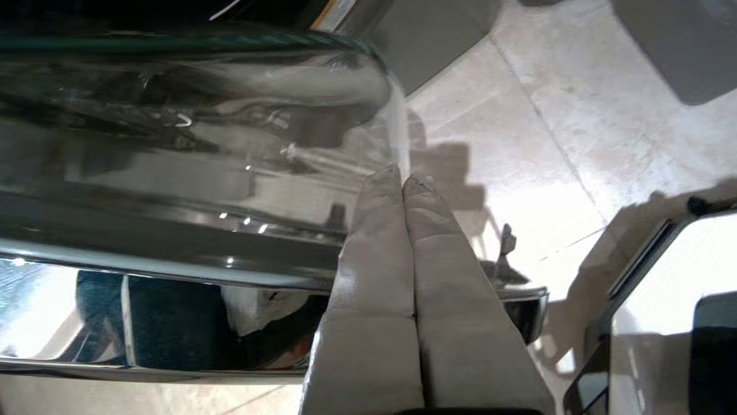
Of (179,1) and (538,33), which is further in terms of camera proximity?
(538,33)

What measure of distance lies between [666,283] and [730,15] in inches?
12.40

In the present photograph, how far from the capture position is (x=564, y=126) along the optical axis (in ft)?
2.682

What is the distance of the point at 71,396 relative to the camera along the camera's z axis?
111.4 cm

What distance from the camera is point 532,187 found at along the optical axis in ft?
2.710

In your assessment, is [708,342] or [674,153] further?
[674,153]

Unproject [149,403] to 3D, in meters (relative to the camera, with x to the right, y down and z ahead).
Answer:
(-0.508, 0.453, 1.044)

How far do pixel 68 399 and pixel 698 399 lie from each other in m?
1.295

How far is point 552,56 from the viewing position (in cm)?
83.2

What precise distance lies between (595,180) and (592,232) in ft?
0.295

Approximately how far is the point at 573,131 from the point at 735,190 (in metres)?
0.262

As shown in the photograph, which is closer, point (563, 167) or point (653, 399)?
point (653, 399)

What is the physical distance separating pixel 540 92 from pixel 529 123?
2.30 inches

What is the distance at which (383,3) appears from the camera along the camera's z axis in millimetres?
570

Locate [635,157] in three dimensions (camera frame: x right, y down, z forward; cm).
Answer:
(45.0, -8.5, 78.5)

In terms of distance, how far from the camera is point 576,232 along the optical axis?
802 millimetres

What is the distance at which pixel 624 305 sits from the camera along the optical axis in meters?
0.574

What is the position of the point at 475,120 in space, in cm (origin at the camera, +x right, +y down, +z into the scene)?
(19.7, -16.1, 85.9)

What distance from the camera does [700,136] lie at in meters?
0.761

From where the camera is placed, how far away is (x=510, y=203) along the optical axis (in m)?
0.835

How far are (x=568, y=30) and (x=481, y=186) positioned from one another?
1.043 ft
